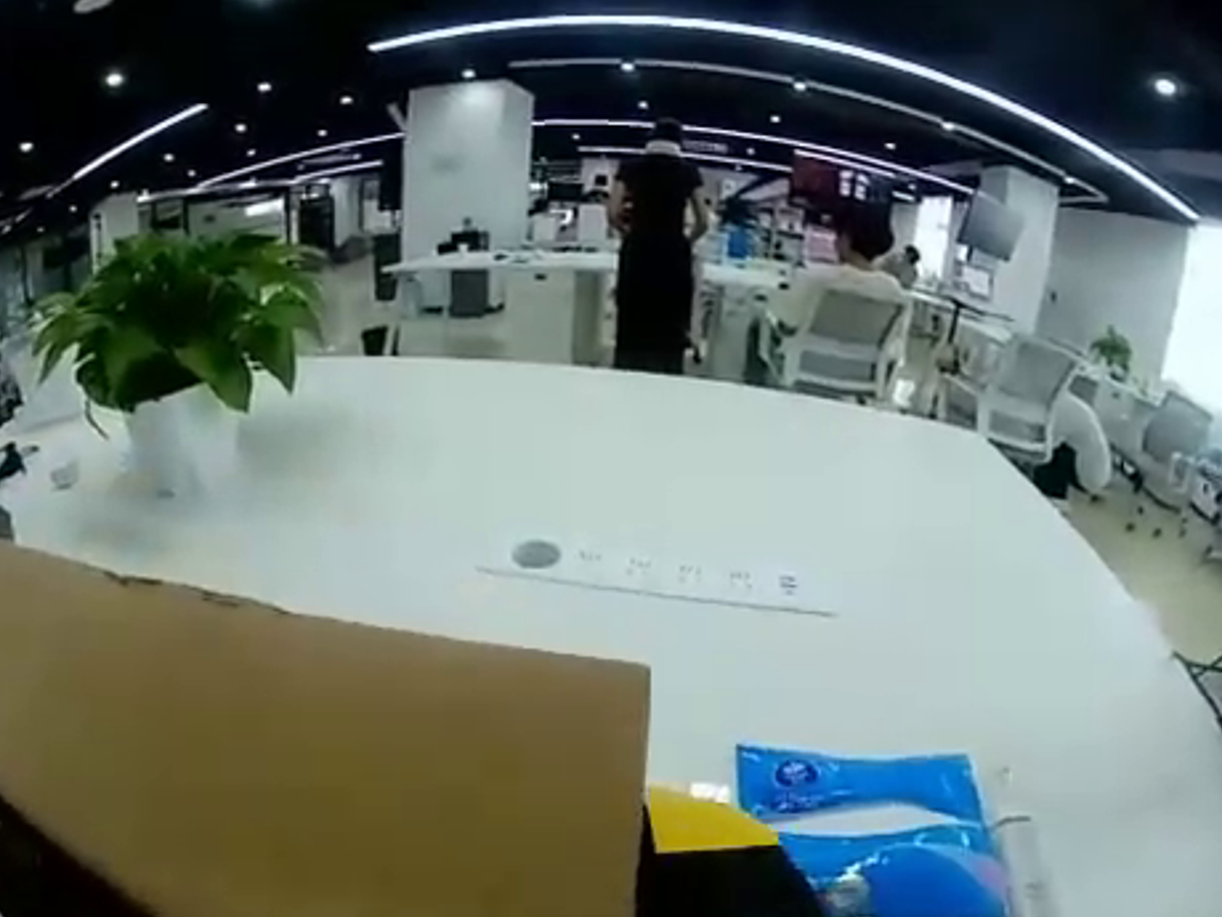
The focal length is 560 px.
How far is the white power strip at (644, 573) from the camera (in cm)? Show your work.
Actual span ≈ 27.2 cm
Opposite edges: (497, 555), (821, 595)
Span in the image = √((821 − 497)² + (595 − 555)²) = 326 px
Distance from the camera = focal length × actual span ÷ span in the image = 560 × 27.2 ÷ 326 = 46.7 cm
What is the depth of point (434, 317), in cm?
430.7
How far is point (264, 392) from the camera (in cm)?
82.1
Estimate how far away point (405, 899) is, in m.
0.064
